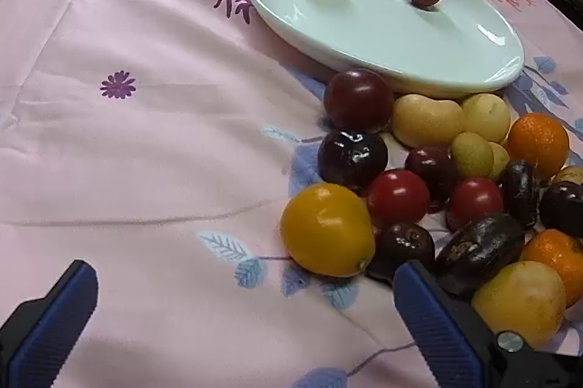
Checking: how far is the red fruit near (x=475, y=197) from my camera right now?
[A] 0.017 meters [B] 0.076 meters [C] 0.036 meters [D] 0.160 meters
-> D
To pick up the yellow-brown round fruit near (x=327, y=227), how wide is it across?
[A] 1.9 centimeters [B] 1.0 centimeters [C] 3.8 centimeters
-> C
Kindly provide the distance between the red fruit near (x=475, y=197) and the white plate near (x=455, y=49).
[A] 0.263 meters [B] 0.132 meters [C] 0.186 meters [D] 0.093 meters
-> C
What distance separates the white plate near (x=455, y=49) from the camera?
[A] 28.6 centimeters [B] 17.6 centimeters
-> A
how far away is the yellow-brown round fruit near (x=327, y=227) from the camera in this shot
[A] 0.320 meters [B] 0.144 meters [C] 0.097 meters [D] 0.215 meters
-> B
